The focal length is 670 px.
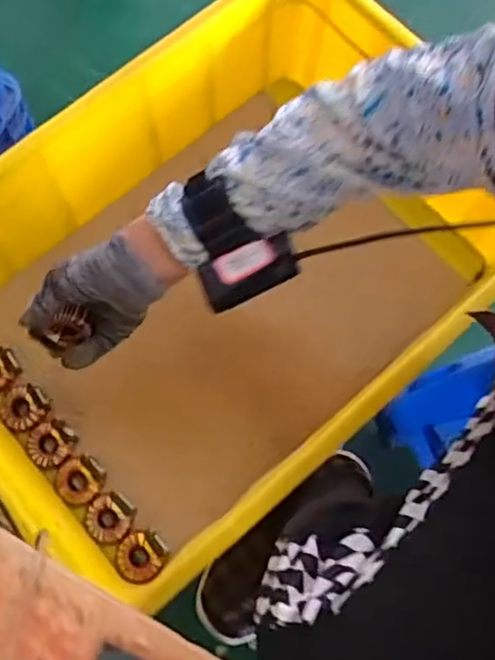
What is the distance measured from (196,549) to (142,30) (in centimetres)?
106.2

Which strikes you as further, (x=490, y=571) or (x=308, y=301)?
(x=308, y=301)

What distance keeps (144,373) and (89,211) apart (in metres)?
0.208

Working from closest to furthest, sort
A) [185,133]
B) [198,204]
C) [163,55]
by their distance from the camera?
[198,204] < [163,55] < [185,133]

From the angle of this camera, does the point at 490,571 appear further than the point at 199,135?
No

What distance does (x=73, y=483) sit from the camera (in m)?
0.717

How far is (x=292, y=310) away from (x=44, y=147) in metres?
0.308

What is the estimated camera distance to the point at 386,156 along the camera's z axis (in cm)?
41.4

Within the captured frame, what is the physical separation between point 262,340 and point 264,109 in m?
0.328

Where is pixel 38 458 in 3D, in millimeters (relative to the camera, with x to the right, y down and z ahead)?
(-230, 141, 726)

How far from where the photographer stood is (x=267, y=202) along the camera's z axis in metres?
0.452

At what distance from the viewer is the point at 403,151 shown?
0.404 metres

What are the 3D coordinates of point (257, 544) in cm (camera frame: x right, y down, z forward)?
(1.0, 21.4, 67.5)

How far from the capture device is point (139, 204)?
2.872ft

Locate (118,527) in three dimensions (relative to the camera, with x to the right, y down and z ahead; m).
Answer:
(-0.137, 0.208, 0.704)

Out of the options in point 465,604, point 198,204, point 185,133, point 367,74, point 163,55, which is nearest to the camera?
point 367,74

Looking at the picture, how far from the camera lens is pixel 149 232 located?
0.478 metres

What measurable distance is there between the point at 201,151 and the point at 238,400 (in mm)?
334

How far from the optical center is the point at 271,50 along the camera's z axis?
0.799 metres

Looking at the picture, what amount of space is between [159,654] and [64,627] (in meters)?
0.043

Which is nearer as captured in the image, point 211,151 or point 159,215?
point 159,215

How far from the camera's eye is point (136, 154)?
0.769 meters

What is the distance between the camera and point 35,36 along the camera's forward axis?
124.3cm
